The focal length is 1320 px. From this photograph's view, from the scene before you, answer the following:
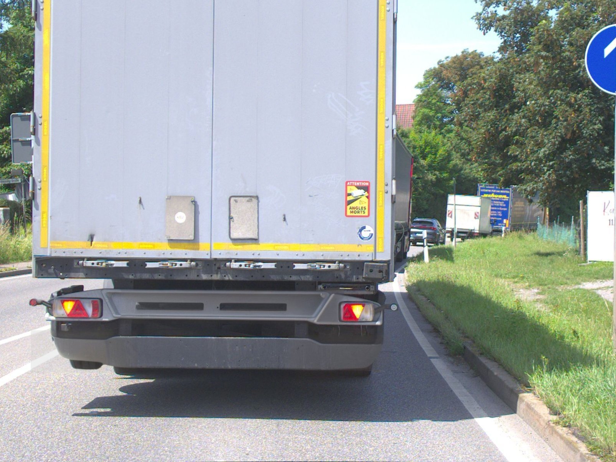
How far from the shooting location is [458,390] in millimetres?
11278

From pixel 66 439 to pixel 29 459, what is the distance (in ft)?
2.39

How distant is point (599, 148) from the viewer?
118 ft

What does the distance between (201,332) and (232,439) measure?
56.6 inches

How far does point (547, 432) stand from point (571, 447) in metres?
0.77

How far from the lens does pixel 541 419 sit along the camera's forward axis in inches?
359

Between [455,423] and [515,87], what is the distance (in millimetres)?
36267

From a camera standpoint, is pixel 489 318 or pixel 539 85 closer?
pixel 489 318

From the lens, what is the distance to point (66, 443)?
28.0ft

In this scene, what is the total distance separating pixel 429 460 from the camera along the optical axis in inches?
327

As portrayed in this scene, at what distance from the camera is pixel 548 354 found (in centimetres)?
1174

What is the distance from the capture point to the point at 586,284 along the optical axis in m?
28.2

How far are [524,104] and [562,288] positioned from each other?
705 inches

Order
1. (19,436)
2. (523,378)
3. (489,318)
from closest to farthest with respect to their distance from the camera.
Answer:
(19,436)
(523,378)
(489,318)

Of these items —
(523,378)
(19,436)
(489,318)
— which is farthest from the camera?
(489,318)

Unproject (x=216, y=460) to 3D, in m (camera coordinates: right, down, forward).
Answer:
(-0.57, 1.43, 8.26)

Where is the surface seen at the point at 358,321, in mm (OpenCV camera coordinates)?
(353, 633, 9269)

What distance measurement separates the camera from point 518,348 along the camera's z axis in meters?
12.2

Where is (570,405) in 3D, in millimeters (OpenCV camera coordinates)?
(1753, 1160, 8831)

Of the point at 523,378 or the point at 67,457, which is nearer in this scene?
the point at 67,457

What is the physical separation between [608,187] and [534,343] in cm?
2460

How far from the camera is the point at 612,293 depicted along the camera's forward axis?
2561 centimetres

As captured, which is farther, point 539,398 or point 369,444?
point 539,398
